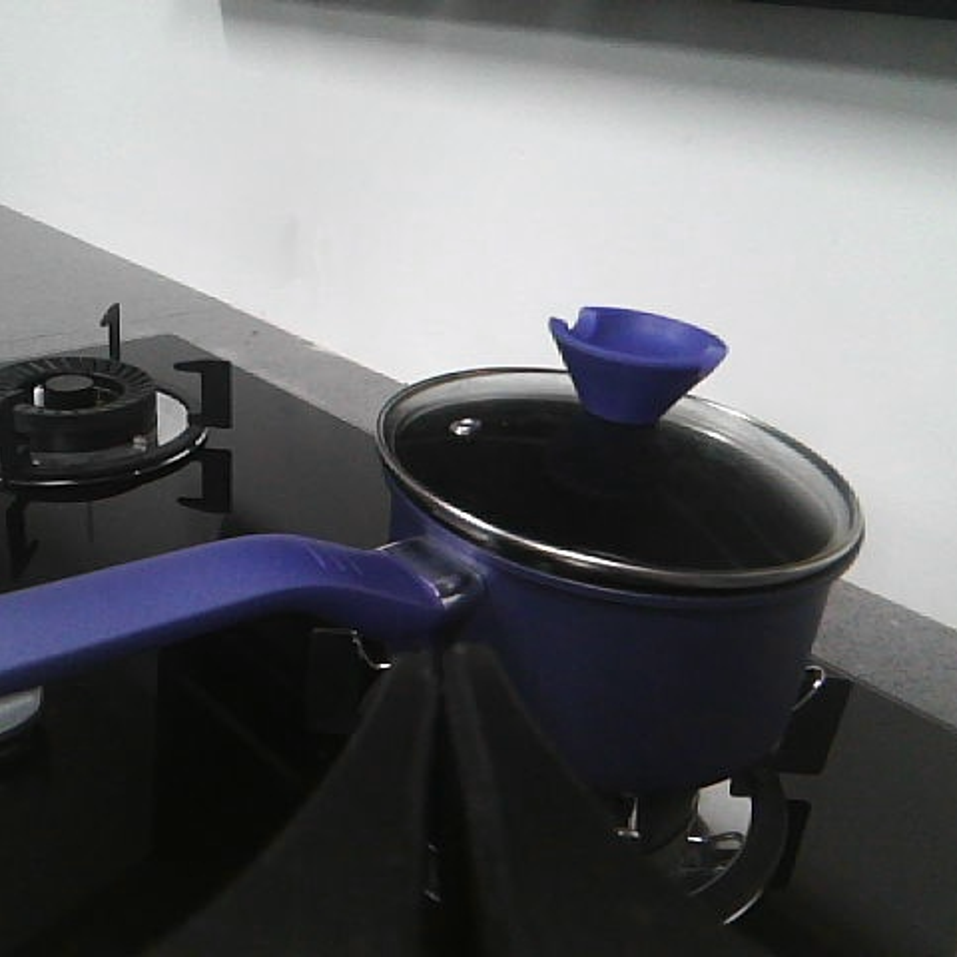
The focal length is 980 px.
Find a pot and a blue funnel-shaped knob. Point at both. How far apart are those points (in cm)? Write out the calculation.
Pot: pixel (637, 539), depth: about 30.0 cm
Blue funnel-shaped knob: pixel (633, 359), depth: about 31.7 cm
Difference in the image plane: about 5.7 cm
Depth difference = 31.7 - 30.0 = 1.7 cm
Distance = sqrt(difference in the image plane^2 + depth difference^2) = sqrt(5.7^2 + 1.7^2) = 5.9 cm
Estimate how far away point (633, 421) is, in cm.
34.6
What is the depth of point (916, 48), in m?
0.490
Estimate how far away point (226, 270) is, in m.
0.953
